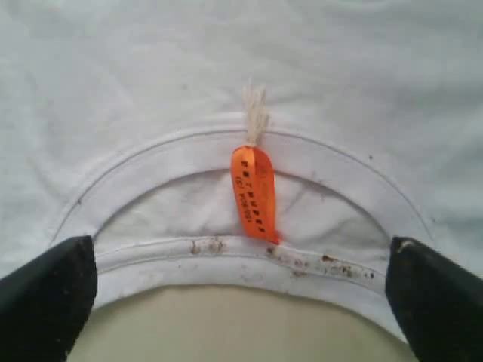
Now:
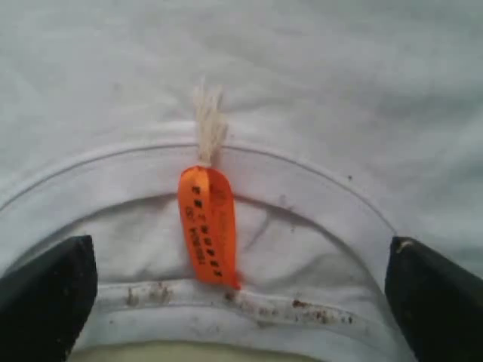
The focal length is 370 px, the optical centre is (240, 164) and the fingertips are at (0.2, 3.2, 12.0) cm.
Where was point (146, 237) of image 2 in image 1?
[206, 201]
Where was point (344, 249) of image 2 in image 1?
[366, 216]
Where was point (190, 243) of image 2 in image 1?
[240, 204]
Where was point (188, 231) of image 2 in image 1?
[238, 195]
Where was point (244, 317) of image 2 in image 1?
[282, 267]
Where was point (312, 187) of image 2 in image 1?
[338, 164]
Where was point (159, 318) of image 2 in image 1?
[216, 265]
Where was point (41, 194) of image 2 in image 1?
[130, 167]
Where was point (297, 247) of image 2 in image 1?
[326, 213]
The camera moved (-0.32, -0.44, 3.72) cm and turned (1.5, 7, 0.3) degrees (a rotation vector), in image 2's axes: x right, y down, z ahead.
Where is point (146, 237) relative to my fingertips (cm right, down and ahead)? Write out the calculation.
Match in image 1: (206, 201)
Lens distortion: small
Without the rotation = (206, 201) rotated by (-1.5, -7, -0.3) degrees = (160, 212)
Parallax in y = 212 - 237 = -25 px
Pixels from centre = 212 - 164 = 48 px
Depth = (focal length * move down - pixels from centre * move ahead) / parallax = (370 * (-0.44) - 48 * 3.72) / (-25) = (-162.8 - 178.56) / (-25) = -341.36 / (-25) = 13.7 cm
Right of the camera = (x - centre x) * depth / focal length = (146 - 240) * 13.7 / 370 = -3.5 cm
Down from the camera = (y - centre y) * depth / focal length = (237 - 164) * 13.7 / 370 = 2.7 cm
From the fingertips = (right, down, depth) - fingertips = (-3.5, 2.7, 13.7) - (0.2, 3.2, 12.0) = (-3.7, -0.5, 1.7) cm
Would the fingertips close on that exact spot? no
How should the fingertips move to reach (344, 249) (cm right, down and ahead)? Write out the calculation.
Match in image 1: (366, 216)
Lens distortion: small
Without the rotation = (366, 216) rotated by (-1.5, -7, -0.3) degrees = (318, 224)
Parallax in x = 318 - 344 = -26 px
Pixels from centre = 318 - 240 = 78 px
Depth = (focal length * move right - pixels from centre * move ahead) / parallax = (370 * (-0.32) - 78 * 3.72) / (-26) = (-118.4 - 290.16) / (-26) = -408.56 / (-26) = 15.7 cm
Right of the camera = (x - centre x) * depth / focal length = (344 - 240) * 15.7 / 370 = 4.4 cm
Down from the camera = (y - centre y) * depth / focal length = (249 - 164) * 15.7 / 370 = 3.6 cm
From the fingertips = (right, down, depth) - fingertips = (4.4, 3.6, 15.7) - (0.2, 3.2, 12.0) = (4.2, 0.4, 3.7) cm
Would the fingertips close on that exact spot? no
